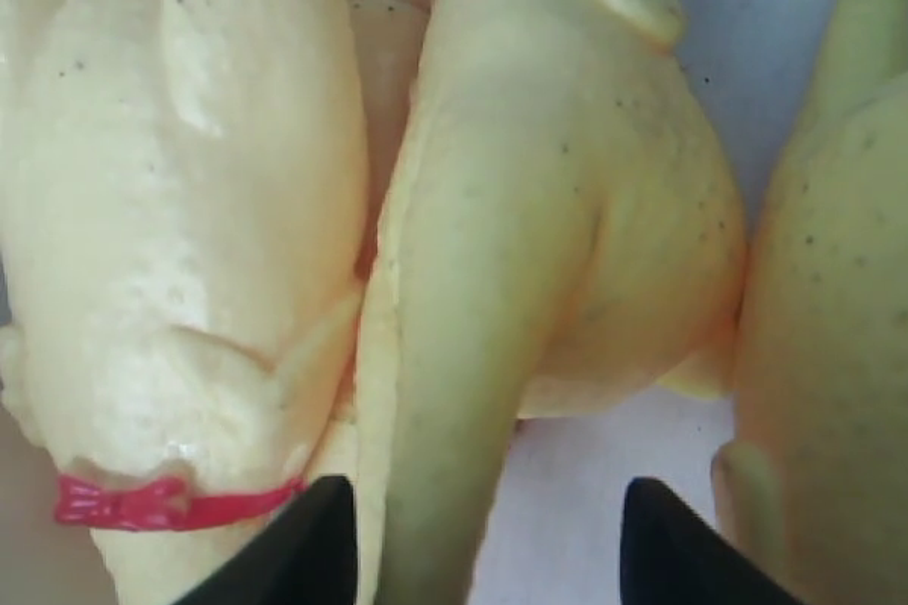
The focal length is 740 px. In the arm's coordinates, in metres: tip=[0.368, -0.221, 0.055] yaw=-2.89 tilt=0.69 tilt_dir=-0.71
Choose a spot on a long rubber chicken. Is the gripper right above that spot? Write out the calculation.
Long rubber chicken: at (840, 481)
Where the gripper would land: (493, 528)
Error right in the image ≈ 0.050 m
Error up in the image ≈ 0.008 m
Image right, in the arm's axes = (cos(yaw), sin(yaw)) = (cos(-2.89), sin(-2.89)) = (-0.969, -0.249)
Image up, in the arm's axes = (-sin(yaw), cos(yaw)) = (0.249, -0.969)
Move = error right × image right + error up × image up = 0.050 × (-0.969, -0.249) + 0.008 × (0.249, -0.969) = (-0.046, -0.020) m
Goal = tip + move = (0.368, -0.221) + (-0.046, -0.020) = (0.322, -0.241) m
Length of the move = √((-0.046)² + (-0.020)²) = 0.050 m
Lined up (within 0.02 m)? 0.050 ≥ 0.02, so no
